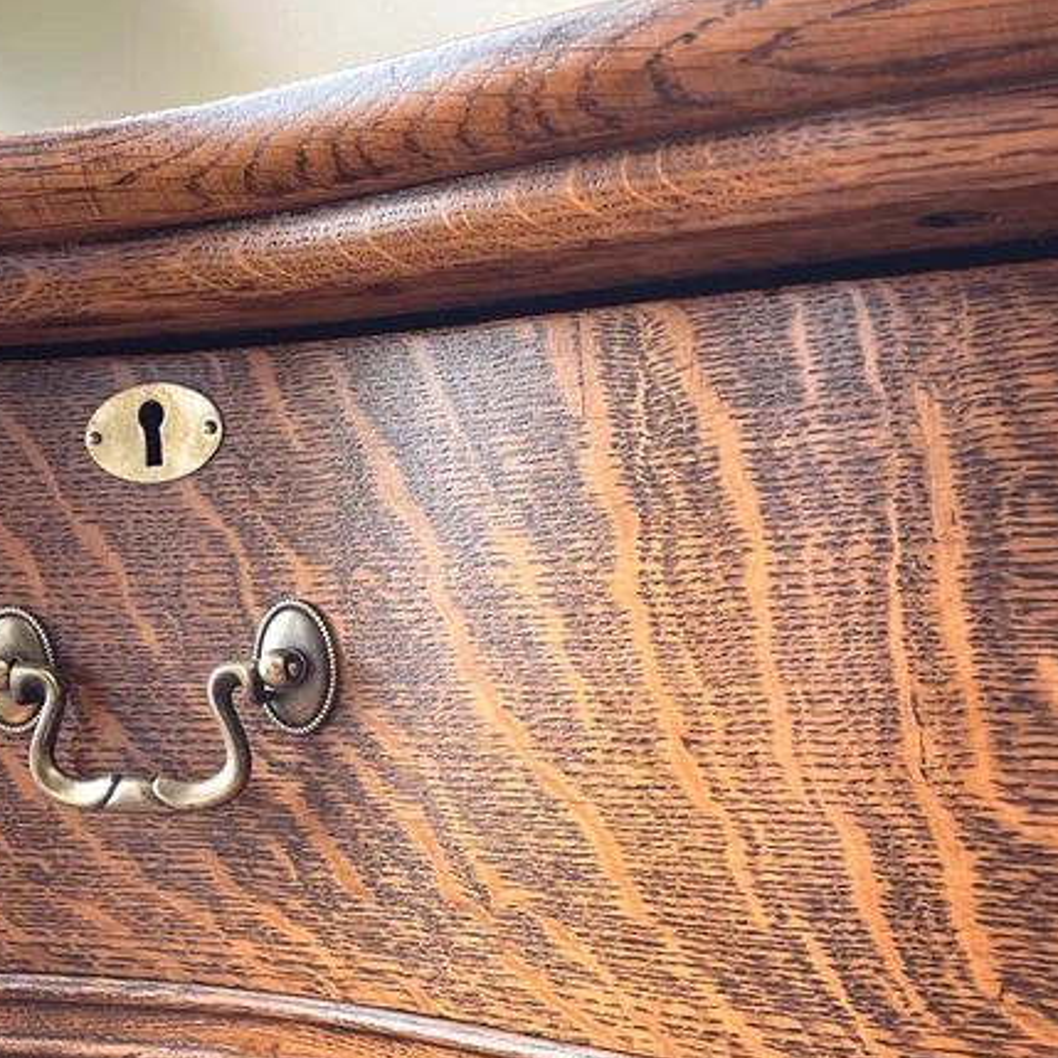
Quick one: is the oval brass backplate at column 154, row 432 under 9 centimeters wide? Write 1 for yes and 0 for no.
1

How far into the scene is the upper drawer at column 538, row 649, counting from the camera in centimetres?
75.1 centimeters, roughly.

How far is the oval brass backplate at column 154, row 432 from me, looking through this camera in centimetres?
82.5 centimeters.

